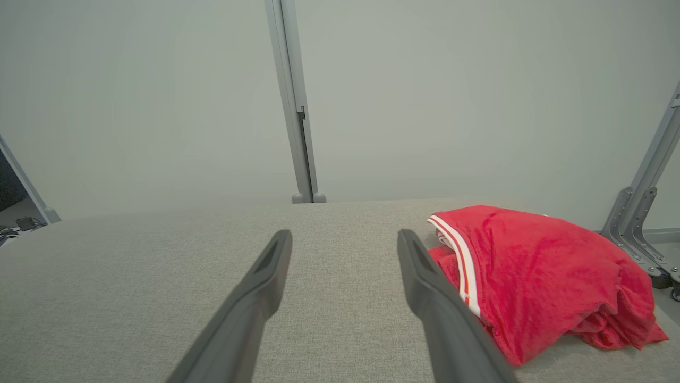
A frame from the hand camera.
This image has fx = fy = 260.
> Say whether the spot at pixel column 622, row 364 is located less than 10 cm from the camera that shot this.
no
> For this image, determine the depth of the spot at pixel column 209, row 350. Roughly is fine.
6 cm
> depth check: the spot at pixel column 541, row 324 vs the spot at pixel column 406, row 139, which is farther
the spot at pixel column 406, row 139
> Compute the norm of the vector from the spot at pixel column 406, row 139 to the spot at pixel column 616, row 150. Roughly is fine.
60 cm
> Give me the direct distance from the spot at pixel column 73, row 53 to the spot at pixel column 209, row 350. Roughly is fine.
107 cm
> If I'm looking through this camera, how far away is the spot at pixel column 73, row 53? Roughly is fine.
70 cm
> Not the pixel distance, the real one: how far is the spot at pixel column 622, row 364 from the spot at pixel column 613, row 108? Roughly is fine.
77 cm
